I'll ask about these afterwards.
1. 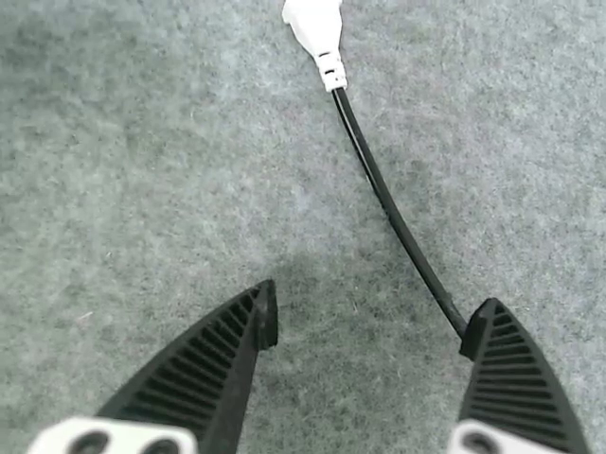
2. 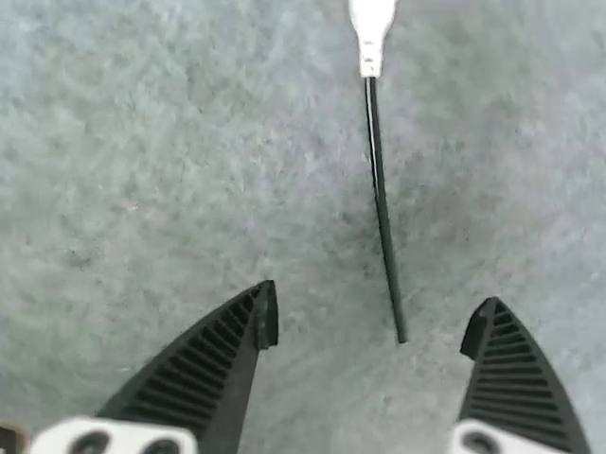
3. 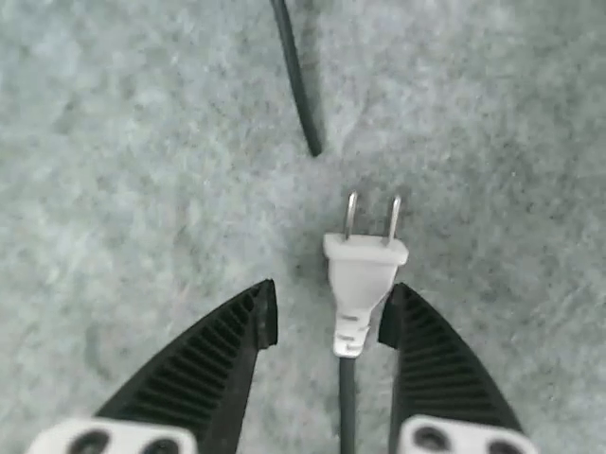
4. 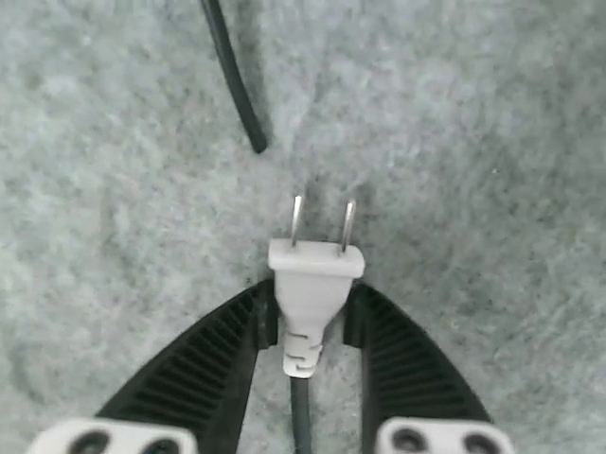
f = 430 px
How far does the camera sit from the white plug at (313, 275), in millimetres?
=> Around 117 millimetres.
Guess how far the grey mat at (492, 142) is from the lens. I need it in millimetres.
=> Around 131 millimetres.
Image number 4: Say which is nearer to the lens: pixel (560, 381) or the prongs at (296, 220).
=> The nearer one is the prongs at (296, 220).
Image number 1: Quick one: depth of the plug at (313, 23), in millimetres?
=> Roughly 169 millimetres.
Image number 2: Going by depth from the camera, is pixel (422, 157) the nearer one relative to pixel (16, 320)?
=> no
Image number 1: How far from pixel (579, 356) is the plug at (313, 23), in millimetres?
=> My estimate is 182 millimetres.
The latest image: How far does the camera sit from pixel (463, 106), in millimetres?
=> It's about 127 millimetres away.
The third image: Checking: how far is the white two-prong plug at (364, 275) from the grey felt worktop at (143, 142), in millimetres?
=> About 80 millimetres.
